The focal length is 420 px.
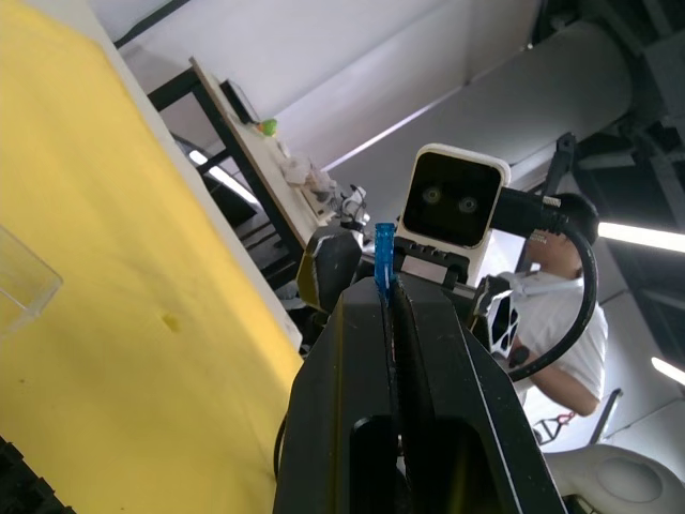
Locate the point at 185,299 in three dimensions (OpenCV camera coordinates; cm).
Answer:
(-14.9, 4.1, 40.0)

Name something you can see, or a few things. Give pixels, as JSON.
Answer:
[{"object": "clear cover", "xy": [24, 282]}]

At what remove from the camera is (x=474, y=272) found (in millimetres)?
215

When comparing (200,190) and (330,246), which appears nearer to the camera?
(330,246)

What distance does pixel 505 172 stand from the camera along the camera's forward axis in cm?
20.3

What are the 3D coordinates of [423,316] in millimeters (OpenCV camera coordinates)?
(14, 11, 75)

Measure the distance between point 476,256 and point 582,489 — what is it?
0.715ft

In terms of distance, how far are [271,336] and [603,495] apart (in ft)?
1.315

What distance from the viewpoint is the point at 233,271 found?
0.594 meters

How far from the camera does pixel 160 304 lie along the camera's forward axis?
34.9 centimetres

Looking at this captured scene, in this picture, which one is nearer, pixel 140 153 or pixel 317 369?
pixel 317 369

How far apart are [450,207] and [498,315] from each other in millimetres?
64

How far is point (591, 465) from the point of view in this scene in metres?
0.319

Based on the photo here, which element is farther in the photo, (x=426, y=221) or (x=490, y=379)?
(x=426, y=221)

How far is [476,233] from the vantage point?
0.216 metres

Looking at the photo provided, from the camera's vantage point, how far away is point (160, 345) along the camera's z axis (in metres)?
0.312

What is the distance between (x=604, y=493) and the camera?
0.959 feet

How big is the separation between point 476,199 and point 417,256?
0.137ft
